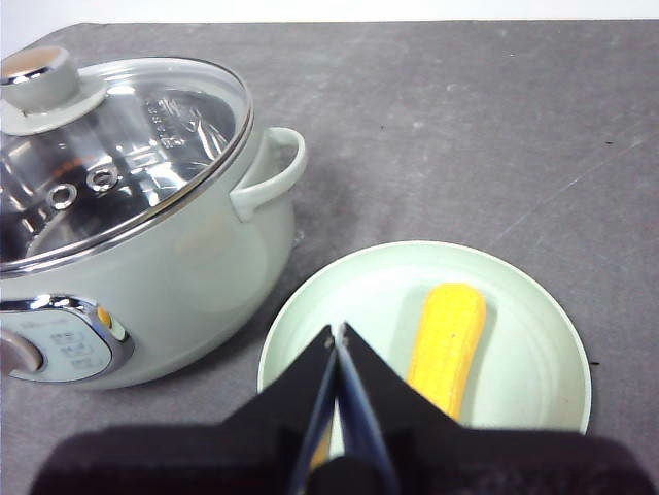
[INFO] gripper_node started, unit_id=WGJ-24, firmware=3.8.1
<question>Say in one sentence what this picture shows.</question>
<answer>A dark gripper reaches over a pale green plate holding a yellow corn cob, next to an electric pot with a glass lid.</answer>
<question>Compute the depth of the steamer at x=186, y=268 in camera coordinates. (Unit: centimeters)</question>
<answer>About 26.6 centimeters</answer>
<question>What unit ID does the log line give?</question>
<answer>The unit ID is WGJ-24.</answer>
<question>I'm trying to figure out how much farther back point x=539, y=153 is than point x=147, y=341. Any idea in centimeters?</question>
<answer>About 16.4 centimeters</answer>
<question>From this vantage point, how far off is the plate at x=535, y=361 in centimeters?</question>
<answer>About 29.3 centimeters</answer>
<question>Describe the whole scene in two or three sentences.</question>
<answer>A pale electric cooking pot with a clear lid stands on the left of a dark grey surface. To its right is a light green round plate with a yellow corn cob on it. A dark gripper comes in from the bottom and partly covers the plate.</answer>
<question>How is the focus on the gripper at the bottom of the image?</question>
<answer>Blurry, especially near the bottom edge</answer>
